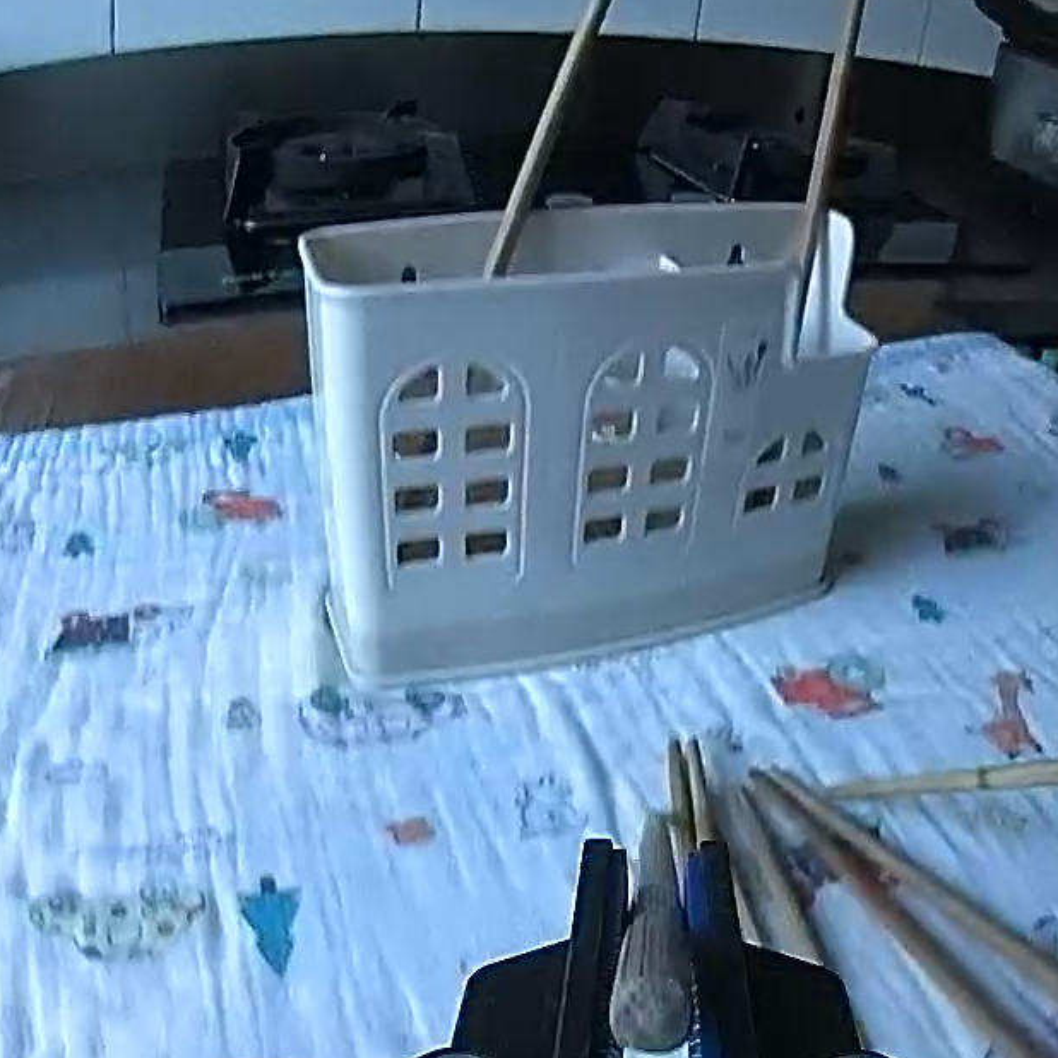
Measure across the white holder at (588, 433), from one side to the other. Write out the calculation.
Physical size ≈ 15.7 cm
Edges: (580, 208), (615, 650)
Size in pixels = √((615 − 580)² + (650 − 208)²) = 443 px
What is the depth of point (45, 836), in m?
0.281
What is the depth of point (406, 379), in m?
0.293
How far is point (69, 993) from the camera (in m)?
0.240
